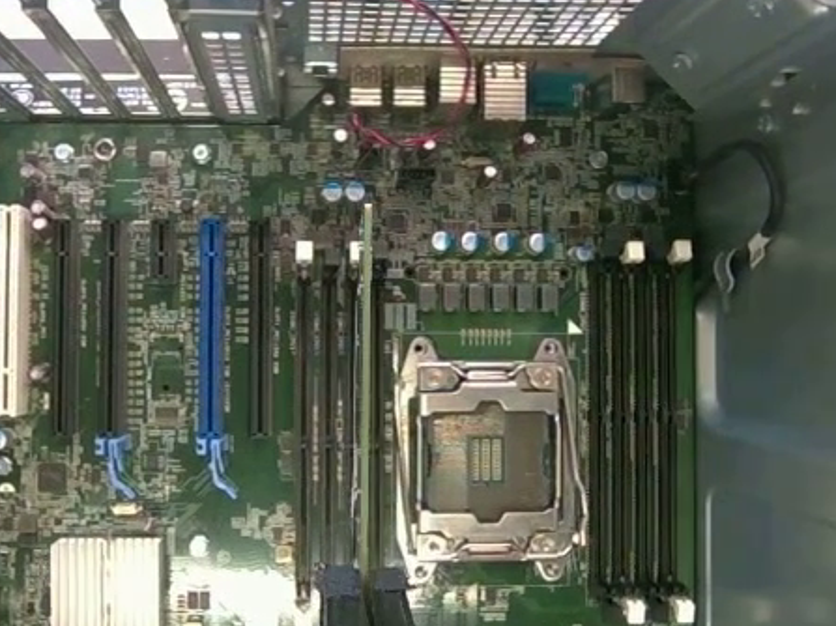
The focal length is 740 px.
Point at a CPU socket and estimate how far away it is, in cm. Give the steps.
Pixel: (490, 490)
Opposite edges: (489, 362), (492, 560)
Size in pixels = √((492 − 489)² + (560 − 362)²) = 198 px
Actual size ≈ 8.3 cm
Distance = focal length × actual size / size in pixels = 740 × 8.3 / 198 = 31.0 cm
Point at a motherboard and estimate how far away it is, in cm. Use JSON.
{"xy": [255, 355], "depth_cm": 31.0}
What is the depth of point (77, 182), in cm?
31.1
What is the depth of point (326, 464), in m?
0.309
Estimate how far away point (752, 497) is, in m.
0.279
